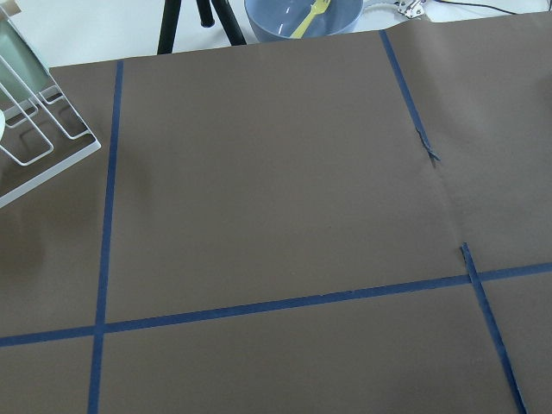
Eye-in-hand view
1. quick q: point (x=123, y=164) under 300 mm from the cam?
no
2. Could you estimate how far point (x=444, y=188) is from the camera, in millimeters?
It's about 485 mm away.
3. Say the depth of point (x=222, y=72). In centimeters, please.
About 57.8 cm from the camera.
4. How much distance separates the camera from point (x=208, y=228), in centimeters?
46.7 cm.
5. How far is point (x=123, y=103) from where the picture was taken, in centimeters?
That's 55.6 cm.
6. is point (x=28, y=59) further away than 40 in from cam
no
